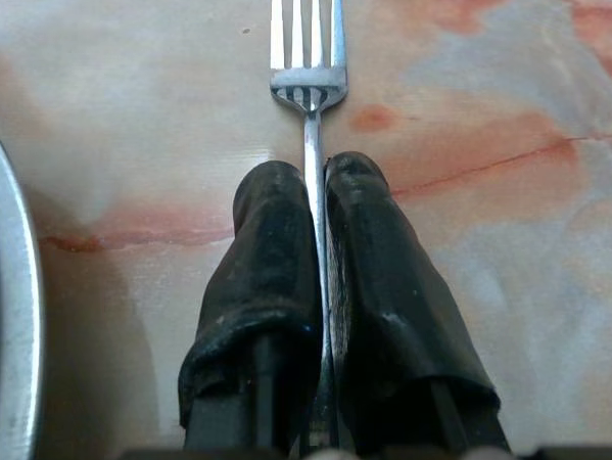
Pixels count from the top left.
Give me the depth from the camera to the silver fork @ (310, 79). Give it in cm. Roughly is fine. 13 centimeters
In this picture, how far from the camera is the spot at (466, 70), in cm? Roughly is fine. 14 centimeters
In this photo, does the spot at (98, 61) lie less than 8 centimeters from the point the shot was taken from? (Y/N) N
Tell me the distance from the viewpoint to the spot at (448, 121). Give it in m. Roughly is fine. 0.12 meters
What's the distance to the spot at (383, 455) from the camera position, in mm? 55 millimeters
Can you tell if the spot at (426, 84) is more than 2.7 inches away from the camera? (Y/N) Y
